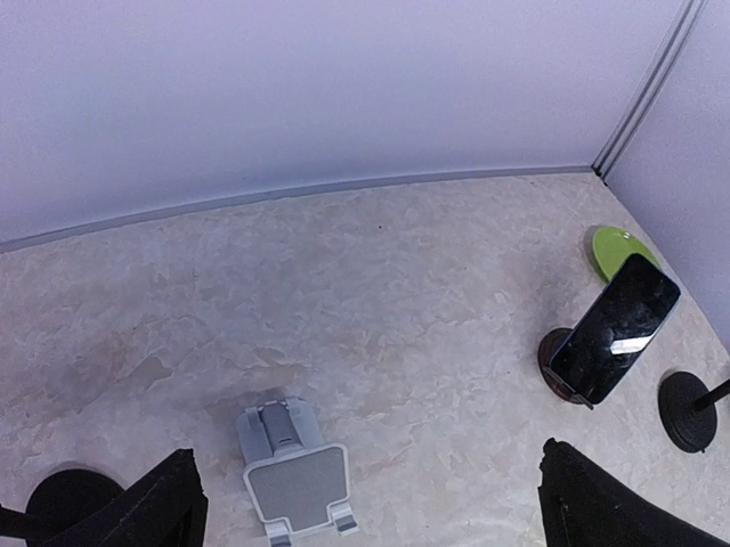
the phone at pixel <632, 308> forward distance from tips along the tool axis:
216 millimetres.
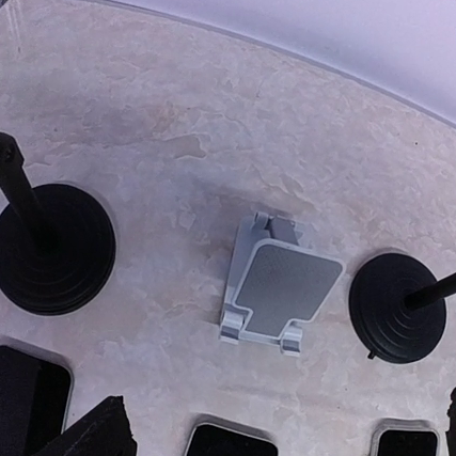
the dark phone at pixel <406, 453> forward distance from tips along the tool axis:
113 millimetres.
